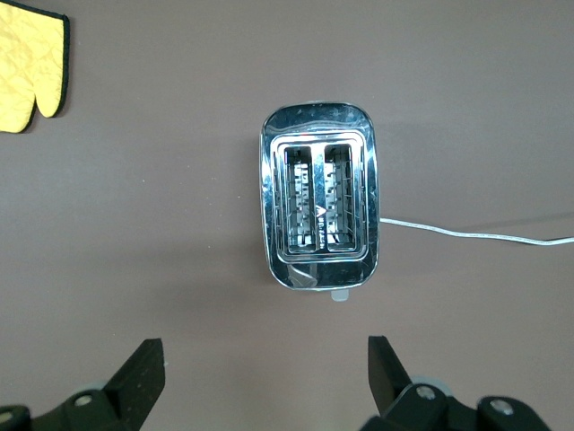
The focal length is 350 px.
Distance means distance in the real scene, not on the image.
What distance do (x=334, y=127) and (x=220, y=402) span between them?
0.570 meters

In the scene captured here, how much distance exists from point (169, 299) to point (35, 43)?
1.720 ft

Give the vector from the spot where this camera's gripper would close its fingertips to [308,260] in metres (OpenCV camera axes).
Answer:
(0.037, -0.002, 0.298)

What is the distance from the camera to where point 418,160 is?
61.8 cm

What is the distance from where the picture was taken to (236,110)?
627 mm

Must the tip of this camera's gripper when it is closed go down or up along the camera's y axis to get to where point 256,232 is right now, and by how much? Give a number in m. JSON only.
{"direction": "up", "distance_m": 0.032}

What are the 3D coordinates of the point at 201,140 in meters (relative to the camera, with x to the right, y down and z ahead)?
(-0.161, -0.140, 0.635)

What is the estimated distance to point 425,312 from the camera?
0.644m

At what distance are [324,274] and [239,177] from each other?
0.877 ft

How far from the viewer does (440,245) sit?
630mm

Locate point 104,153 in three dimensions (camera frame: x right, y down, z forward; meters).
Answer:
(-0.345, -0.119, 0.645)

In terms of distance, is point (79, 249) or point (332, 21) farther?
point (79, 249)

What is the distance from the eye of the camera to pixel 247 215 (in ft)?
2.111

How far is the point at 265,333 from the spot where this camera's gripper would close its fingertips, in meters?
0.526

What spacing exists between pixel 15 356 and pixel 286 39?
80.9 cm

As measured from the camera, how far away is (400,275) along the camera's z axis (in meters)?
0.639

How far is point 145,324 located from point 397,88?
64.5cm

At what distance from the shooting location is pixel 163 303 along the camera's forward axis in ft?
2.188

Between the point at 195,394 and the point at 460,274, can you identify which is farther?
the point at 195,394

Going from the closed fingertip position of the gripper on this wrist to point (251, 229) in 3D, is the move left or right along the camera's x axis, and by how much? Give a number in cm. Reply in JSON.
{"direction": "left", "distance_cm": 5.9}

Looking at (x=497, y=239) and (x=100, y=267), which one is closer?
(x=497, y=239)

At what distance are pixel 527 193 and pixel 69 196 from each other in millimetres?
845

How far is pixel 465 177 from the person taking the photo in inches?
24.28

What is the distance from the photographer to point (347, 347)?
658mm

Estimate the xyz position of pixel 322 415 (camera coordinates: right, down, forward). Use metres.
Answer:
(0.065, 0.387, 0.674)
